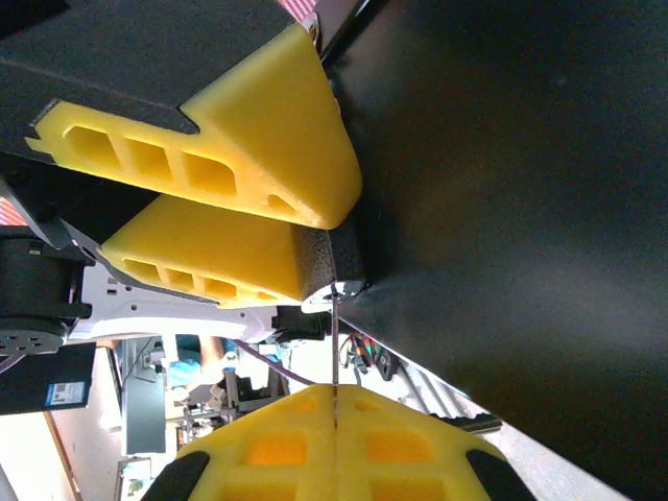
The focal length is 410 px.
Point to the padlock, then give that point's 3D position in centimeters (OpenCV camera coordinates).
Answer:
(336, 256), at (0.2, 0.1, 9.5)

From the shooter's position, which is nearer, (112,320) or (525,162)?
(525,162)

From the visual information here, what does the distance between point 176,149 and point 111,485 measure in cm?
469.5

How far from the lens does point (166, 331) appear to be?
0.423 metres

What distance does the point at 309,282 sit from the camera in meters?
0.106

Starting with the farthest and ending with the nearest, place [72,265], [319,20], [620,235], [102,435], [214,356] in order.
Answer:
[102,435]
[214,356]
[72,265]
[319,20]
[620,235]

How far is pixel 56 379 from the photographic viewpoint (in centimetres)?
83.7

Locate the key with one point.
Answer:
(335, 344)

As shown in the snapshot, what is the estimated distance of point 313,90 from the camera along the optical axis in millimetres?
81

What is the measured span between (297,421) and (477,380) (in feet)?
0.106

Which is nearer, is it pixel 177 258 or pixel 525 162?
pixel 525 162

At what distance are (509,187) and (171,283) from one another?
10.0cm

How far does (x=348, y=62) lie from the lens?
0.093 metres

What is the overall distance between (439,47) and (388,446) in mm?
66

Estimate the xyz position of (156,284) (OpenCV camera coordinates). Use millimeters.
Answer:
(-53, 10, 125)

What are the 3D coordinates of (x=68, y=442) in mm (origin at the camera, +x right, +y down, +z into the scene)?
(-2327, 1697, 3622)

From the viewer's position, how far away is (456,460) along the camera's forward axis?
61mm

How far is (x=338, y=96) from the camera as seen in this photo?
0.101m

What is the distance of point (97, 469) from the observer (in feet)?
12.151
